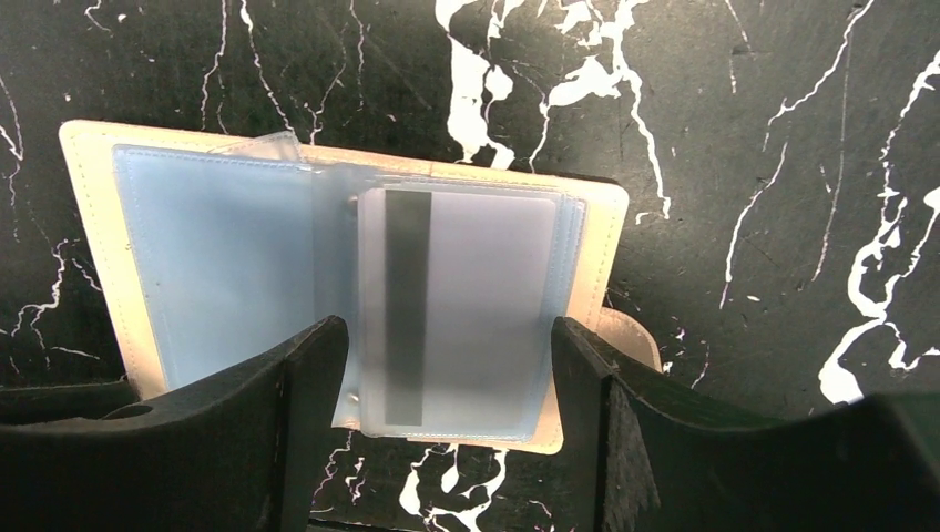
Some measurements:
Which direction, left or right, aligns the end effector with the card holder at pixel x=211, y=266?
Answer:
Left.
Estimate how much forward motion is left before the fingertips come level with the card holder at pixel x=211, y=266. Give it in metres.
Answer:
0.016 metres.
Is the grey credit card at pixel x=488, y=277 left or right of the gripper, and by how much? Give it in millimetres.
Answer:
13 millimetres right.
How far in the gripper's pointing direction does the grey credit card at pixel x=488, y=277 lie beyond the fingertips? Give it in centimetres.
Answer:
1.2 centimetres.
